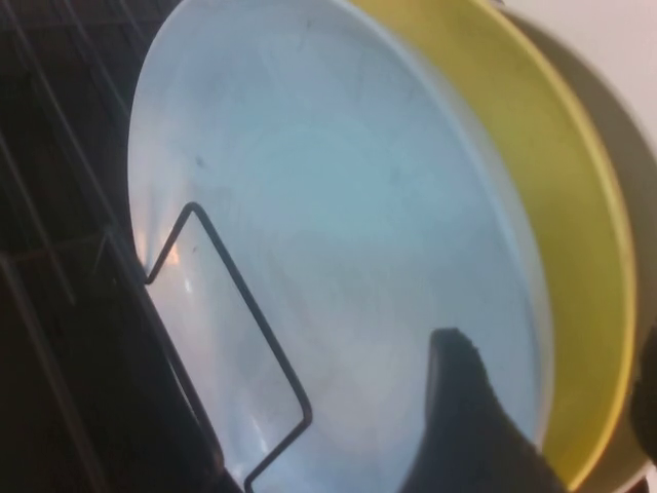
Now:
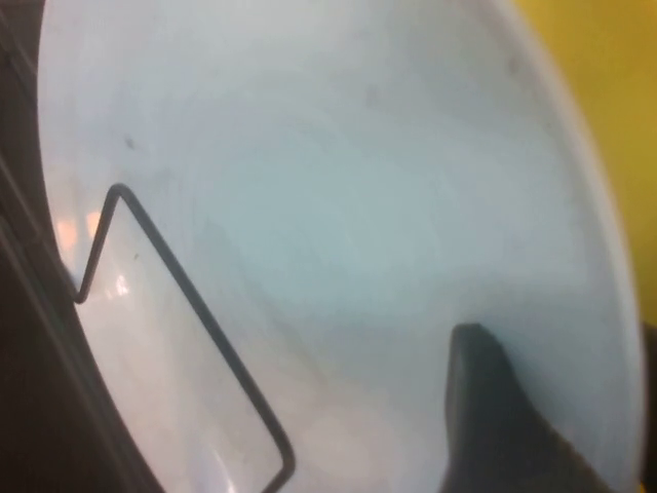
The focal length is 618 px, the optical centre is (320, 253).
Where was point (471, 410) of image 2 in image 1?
on the gripper
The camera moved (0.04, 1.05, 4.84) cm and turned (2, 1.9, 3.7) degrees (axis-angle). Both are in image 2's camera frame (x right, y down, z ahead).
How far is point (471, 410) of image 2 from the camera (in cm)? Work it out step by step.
Same point in image 1: it moves with the camera, so can't triangulate
Estimated depth: about 8.4 cm
